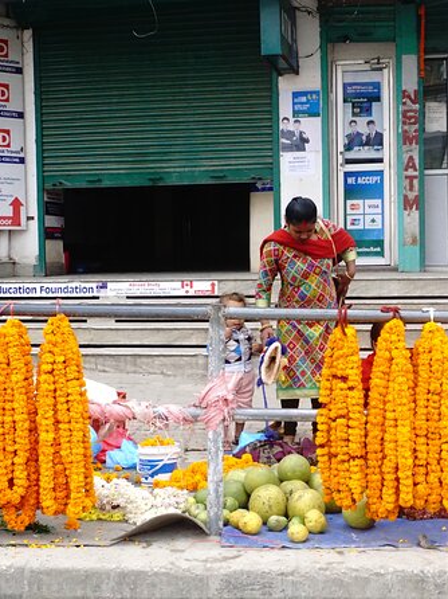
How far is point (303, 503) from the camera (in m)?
3.787
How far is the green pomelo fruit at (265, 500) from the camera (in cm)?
380.9
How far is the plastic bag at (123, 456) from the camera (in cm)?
528.9
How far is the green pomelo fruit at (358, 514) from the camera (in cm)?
371.1
